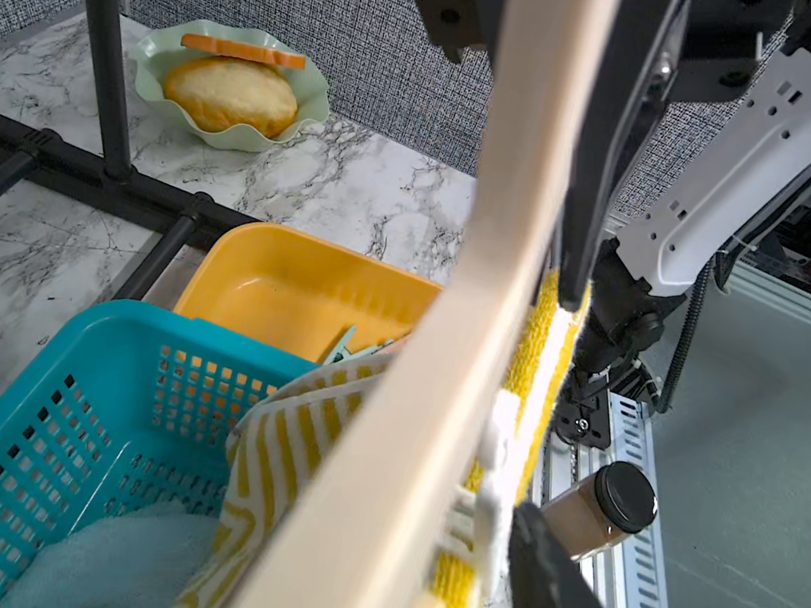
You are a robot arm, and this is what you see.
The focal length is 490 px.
How far left or right of the fingertips is the orange tray at (278, 285)?
[A] left by 4.8 inches
[B] right by 4.8 inches
[A] left by 4.8 inches
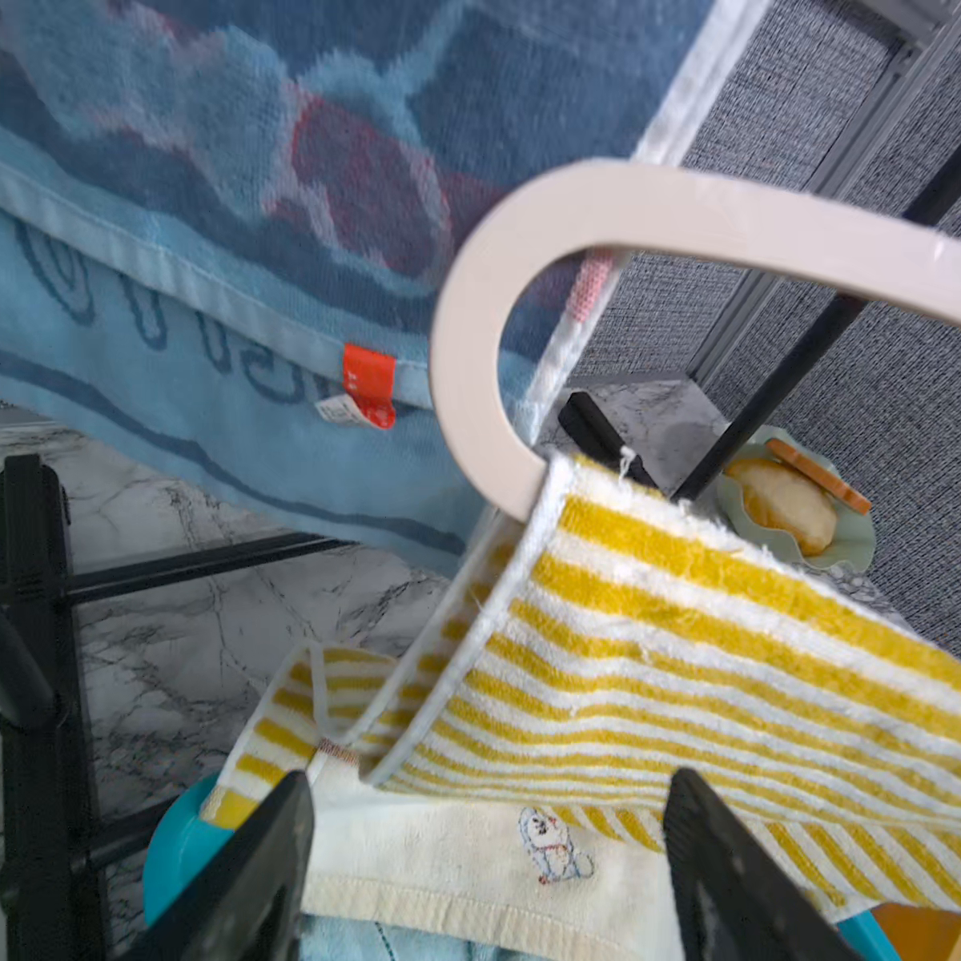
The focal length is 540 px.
How far left or right of the fingertips is the yellow-and-white striped towel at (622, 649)?
[A] left by 1.6 inches
[B] right by 1.6 inches
[B] right by 1.6 inches
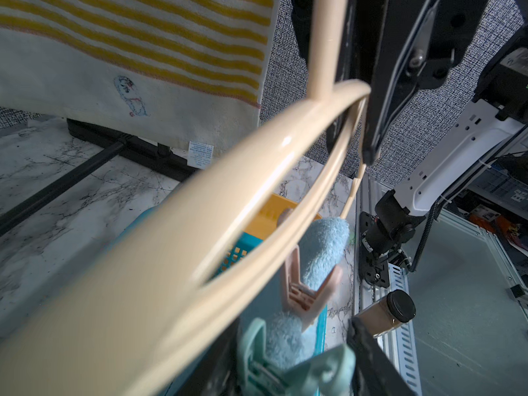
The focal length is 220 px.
How far left or right of the fingertips is the mint green clothespin?
right by 0.4 inches
